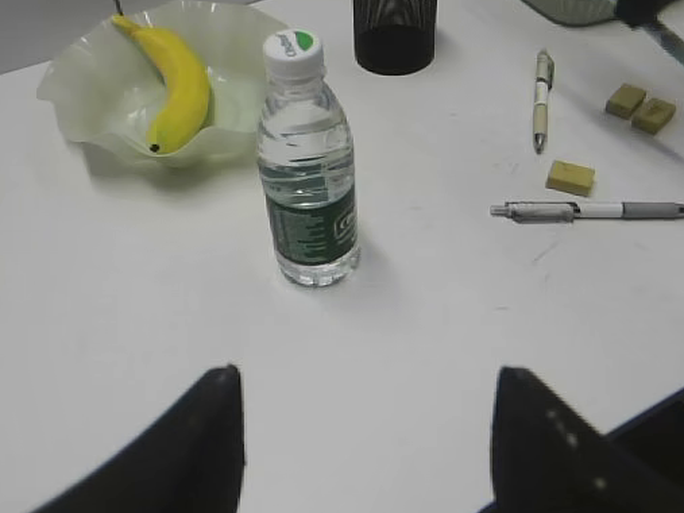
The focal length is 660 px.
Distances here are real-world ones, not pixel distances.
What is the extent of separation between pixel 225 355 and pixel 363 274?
0.354 ft

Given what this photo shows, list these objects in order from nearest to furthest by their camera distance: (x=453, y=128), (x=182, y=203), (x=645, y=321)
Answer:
(x=645, y=321), (x=182, y=203), (x=453, y=128)

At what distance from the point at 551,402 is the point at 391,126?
1.585 ft

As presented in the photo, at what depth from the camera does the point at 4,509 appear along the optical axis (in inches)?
14.42

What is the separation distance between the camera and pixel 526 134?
549 mm

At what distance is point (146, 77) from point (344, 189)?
0.308 metres

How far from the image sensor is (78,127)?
1.761ft

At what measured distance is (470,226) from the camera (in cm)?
48.3

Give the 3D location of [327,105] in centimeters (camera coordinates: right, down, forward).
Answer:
(-0.8, -8.4, 36.6)

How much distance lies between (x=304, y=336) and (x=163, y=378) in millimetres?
89

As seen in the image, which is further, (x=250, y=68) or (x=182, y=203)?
(x=250, y=68)

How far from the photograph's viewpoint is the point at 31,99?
24.45 inches

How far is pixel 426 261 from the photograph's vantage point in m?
0.464

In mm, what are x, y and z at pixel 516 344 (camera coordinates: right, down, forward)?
(109, 55, 415)

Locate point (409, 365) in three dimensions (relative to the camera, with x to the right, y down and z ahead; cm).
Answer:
(4.2, 6.7, 41.0)

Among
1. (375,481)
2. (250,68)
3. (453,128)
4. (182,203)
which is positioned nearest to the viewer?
(375,481)

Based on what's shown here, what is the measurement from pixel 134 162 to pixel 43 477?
0.839 ft

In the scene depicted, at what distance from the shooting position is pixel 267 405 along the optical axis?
15.64 inches

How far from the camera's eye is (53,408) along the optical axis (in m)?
0.405

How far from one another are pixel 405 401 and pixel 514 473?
0.964ft

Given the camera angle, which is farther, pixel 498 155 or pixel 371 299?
pixel 498 155

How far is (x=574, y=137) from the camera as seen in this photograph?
0.543 m

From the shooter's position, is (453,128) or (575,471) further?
(453,128)
